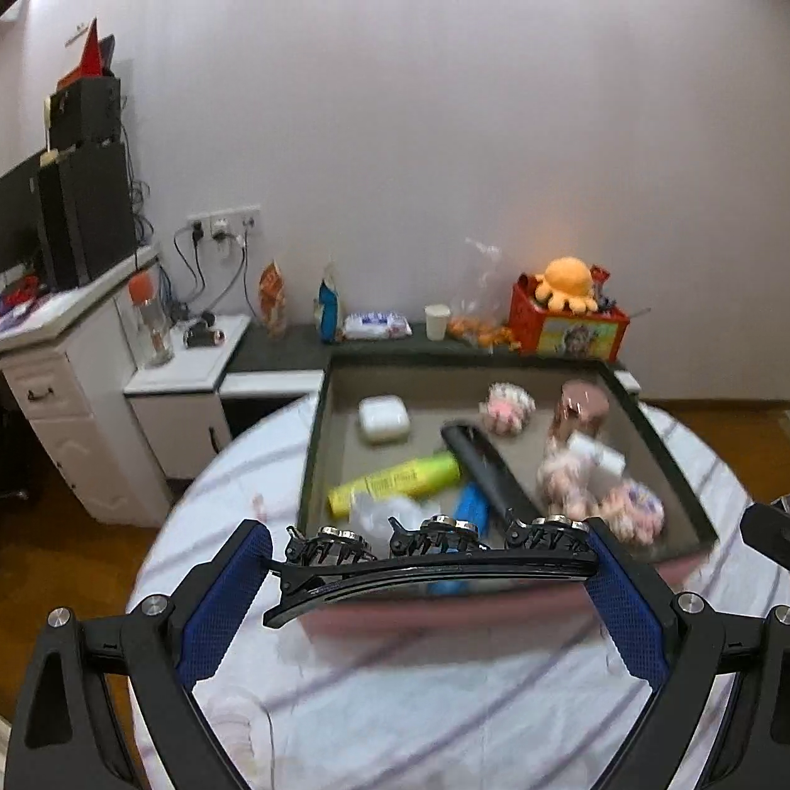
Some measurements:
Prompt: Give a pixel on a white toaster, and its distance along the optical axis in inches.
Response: This image doesn't seem to have a white toaster in it.

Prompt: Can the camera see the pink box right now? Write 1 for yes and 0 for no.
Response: 1

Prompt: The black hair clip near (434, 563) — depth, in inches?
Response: 3.7 in.

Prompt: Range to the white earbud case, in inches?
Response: 13.1 in.

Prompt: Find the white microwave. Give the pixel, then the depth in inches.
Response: The camera can't see the white microwave from here.

